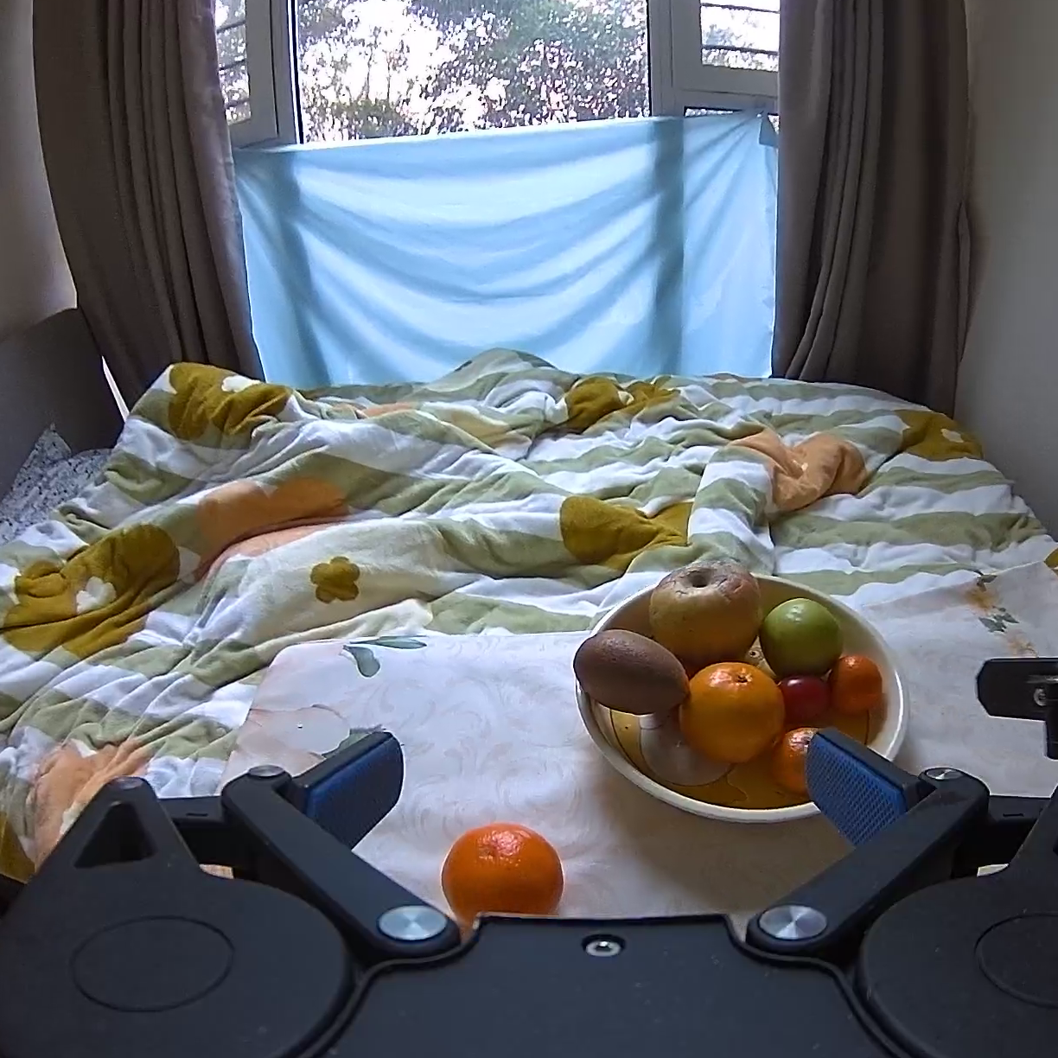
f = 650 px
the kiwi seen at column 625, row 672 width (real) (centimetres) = 4.1
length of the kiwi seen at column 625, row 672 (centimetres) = 6.1
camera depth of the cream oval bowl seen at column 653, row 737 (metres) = 0.363
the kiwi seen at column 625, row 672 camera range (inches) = 12.9
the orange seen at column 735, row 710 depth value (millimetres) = 325
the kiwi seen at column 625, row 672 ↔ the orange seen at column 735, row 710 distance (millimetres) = 61
